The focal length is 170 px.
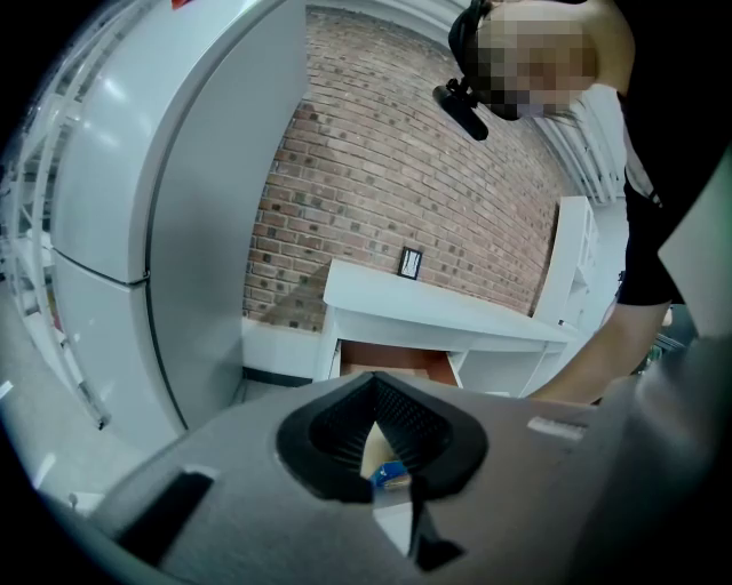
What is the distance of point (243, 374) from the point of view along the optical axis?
0.80 metres

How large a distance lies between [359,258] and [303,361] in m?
0.64

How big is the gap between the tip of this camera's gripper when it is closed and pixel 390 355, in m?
0.33

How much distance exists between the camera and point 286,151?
2.001 ft

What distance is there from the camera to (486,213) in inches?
35.55

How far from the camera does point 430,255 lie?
2.919 feet

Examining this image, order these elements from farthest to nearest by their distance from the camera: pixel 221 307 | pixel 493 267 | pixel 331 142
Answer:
pixel 493 267
pixel 331 142
pixel 221 307

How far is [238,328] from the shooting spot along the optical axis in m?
0.68

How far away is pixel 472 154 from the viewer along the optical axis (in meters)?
0.79

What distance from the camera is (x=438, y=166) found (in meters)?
0.77

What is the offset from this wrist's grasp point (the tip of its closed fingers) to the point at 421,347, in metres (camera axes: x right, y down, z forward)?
(0.098, 0.069, 0.221)

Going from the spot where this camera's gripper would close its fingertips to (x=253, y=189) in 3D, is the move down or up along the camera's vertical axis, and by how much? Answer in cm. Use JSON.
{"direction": "up", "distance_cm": 40.9}

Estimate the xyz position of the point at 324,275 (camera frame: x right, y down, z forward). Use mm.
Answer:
(-210, -56, 794)

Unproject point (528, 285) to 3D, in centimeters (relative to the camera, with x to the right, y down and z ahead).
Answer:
(136.2, -2.3, 116.1)

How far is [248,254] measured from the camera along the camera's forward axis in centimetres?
68.8

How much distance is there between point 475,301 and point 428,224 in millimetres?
463

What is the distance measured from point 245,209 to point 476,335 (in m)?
0.80

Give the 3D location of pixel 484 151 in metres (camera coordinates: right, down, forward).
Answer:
(0.728, -0.865, 0.797)

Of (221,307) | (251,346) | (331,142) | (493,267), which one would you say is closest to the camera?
(221,307)

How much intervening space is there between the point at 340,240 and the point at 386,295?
0.52m

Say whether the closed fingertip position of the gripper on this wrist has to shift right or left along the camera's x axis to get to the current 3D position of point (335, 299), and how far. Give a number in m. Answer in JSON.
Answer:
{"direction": "left", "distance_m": 0.051}

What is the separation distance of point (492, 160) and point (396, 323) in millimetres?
1278

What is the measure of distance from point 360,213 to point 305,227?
25.8 centimetres

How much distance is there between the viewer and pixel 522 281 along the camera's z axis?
112.6 cm

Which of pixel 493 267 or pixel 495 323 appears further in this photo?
pixel 493 267

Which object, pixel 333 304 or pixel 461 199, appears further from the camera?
pixel 461 199
